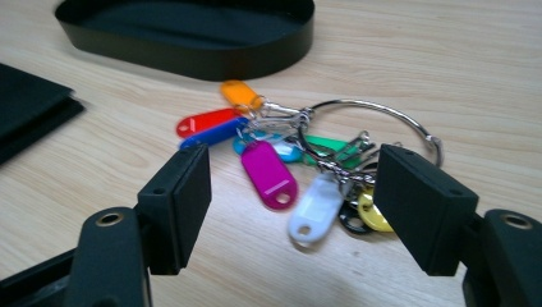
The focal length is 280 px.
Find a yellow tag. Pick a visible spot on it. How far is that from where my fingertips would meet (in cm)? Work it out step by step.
Where the fingertips would meet: at (292, 169), depth ≈ 11.2 cm
Yellow tag: at (371, 216), depth ≈ 13.2 cm
Ahead = object depth − fingertip depth = 13.2 − 11.2 = 2.0 cm
Right of the fingertips ≈ 3.9 cm
Down from the fingertips ≈ 2.4 cm
Distance = √(ahead² + right² + down²) = √(2.0² + 3.9² + 2.4²) = 5.0 cm
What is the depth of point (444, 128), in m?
0.183
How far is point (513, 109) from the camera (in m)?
0.192
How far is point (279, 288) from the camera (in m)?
0.122
